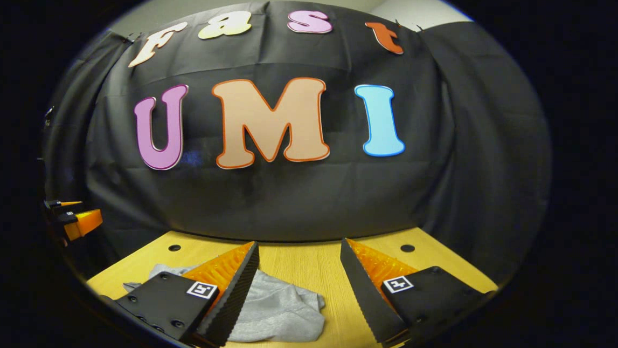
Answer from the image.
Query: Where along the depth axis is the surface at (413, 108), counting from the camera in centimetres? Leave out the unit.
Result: 55.8
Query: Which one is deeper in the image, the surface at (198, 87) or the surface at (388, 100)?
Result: surface at (388, 100)
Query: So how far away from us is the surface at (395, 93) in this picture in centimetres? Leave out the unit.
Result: 54.5
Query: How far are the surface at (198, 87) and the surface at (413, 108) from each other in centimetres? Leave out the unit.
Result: 79.8
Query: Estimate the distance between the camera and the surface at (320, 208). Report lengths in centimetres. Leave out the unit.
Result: 53.7
